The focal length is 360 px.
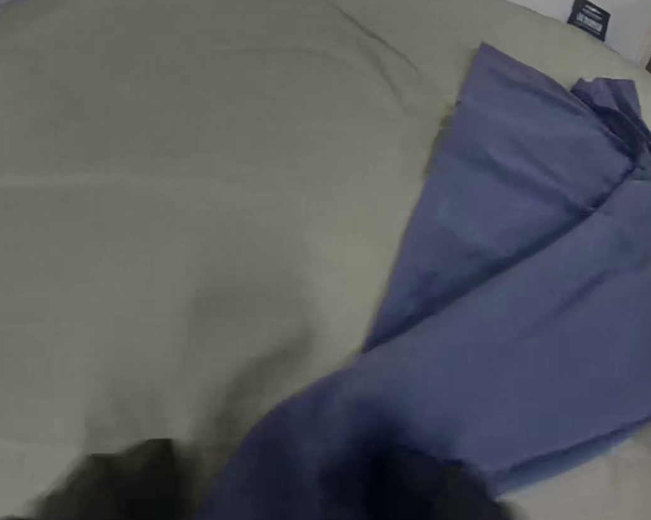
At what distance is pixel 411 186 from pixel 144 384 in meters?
0.157

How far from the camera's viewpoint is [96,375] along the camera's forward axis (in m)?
0.113

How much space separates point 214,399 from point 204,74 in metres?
0.227

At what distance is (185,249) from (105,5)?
0.526m

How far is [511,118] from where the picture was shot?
0.811 ft

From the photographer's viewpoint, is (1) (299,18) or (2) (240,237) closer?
(2) (240,237)

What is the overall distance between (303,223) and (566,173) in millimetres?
208

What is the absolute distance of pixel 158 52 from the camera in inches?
10.13

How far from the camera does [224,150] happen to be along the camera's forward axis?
0.183 meters

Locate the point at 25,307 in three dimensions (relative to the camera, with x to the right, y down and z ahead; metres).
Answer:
(-0.134, 0.018, 0.121)

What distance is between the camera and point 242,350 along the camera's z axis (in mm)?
128

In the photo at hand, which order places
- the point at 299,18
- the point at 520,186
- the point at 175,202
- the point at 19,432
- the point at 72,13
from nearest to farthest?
the point at 19,432
the point at 175,202
the point at 520,186
the point at 299,18
the point at 72,13

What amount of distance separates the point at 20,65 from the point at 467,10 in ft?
2.165

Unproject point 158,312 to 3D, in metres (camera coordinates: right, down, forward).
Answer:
(-0.066, 0.020, 0.130)

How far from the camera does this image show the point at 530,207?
0.673 ft

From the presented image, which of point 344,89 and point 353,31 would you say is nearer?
point 344,89

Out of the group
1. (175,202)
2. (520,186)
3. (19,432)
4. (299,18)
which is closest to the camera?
(19,432)

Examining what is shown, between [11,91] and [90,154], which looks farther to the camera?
[11,91]

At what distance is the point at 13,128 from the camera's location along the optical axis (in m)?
0.190

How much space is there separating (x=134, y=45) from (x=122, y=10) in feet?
0.600

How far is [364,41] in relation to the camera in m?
0.296

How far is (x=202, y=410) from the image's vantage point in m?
0.114

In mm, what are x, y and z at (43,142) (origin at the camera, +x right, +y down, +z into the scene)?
(-183, -85, 181)
